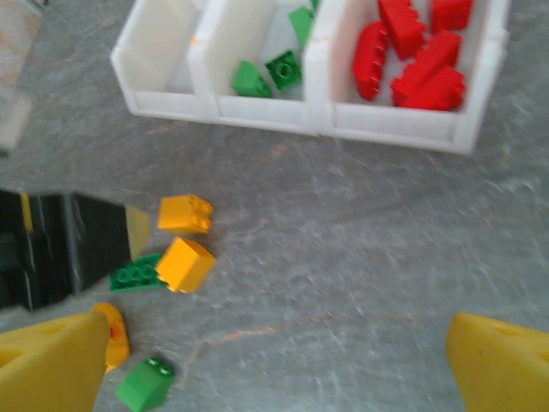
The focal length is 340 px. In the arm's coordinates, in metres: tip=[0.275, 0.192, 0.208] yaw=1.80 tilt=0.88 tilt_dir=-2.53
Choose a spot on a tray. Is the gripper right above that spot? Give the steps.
Tray: pixel (395, 130)
Spot straight below the gripper: (379, 324)
Error right in the picture: about 0.030 m
Error up in the picture: about 0.142 m
Picture right, in the arm's axes = (cos(yaw), sin(yaw)) = (cos(1.80), sin(1.80)) = (-0.227, 0.974)
Picture up, in the arm's axes = (-sin(yaw), cos(yaw)) = (-0.974, -0.227)
Move = error right * picture right + error up * picture up = 0.030 * (-0.227, 0.974) + 0.142 * (-0.974, -0.227) = (-0.145, -0.003) m
Target = tip + move = (0.275, 0.192) + (-0.145, -0.003) = (0.130, 0.189) m
Distance to move = sqrt((-0.145)^2 + (-0.003)^2) = 0.145 m
Lined up (within 0.02 m)? 0.145 >= 0.02, so no
